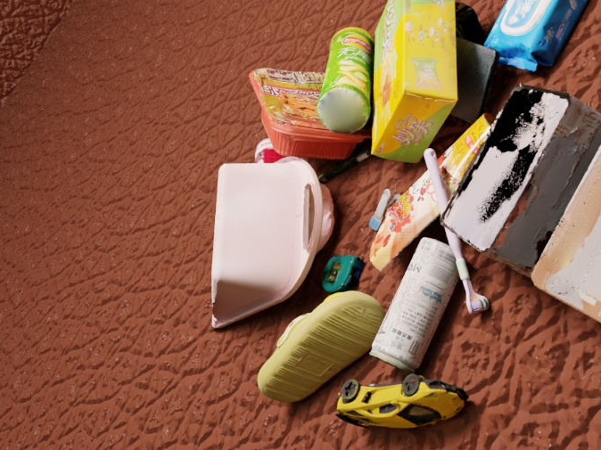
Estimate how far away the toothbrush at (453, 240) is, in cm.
89.6
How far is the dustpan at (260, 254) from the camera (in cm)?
116.0
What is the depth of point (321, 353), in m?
0.952
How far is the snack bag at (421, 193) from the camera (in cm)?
97.0
